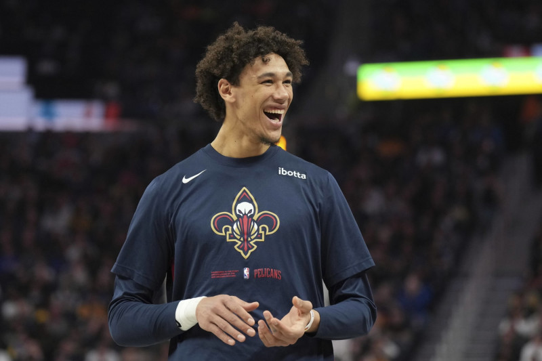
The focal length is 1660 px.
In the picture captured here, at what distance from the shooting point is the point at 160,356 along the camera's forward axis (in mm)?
25828

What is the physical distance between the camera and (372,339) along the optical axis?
26.0 meters

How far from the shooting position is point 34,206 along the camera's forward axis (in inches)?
1378

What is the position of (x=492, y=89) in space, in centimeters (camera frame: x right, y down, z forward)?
(542, -222, 4056)

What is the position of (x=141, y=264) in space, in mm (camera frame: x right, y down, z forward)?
(-514, 333, 6578)

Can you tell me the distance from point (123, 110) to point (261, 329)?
38.6m

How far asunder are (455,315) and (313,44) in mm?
19338

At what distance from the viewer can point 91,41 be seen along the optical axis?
47937 mm

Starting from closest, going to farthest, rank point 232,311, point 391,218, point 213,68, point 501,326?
1. point 232,311
2. point 213,68
3. point 501,326
4. point 391,218

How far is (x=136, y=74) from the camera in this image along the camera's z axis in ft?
150

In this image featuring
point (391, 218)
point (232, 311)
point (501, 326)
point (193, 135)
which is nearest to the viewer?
point (232, 311)

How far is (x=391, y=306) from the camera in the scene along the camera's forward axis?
27.6m

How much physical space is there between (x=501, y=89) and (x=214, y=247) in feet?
113

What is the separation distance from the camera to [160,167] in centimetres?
3775

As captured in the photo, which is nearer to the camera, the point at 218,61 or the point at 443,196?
the point at 218,61

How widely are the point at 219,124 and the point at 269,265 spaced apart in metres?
32.9

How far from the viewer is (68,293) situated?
30.2 meters

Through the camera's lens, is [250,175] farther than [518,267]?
No

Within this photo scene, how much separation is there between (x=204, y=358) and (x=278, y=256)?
0.48 metres

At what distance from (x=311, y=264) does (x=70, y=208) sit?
29144mm

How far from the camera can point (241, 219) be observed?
6395 mm

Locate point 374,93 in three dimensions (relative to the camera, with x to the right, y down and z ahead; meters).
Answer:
(2.60, -2.17, 41.53)
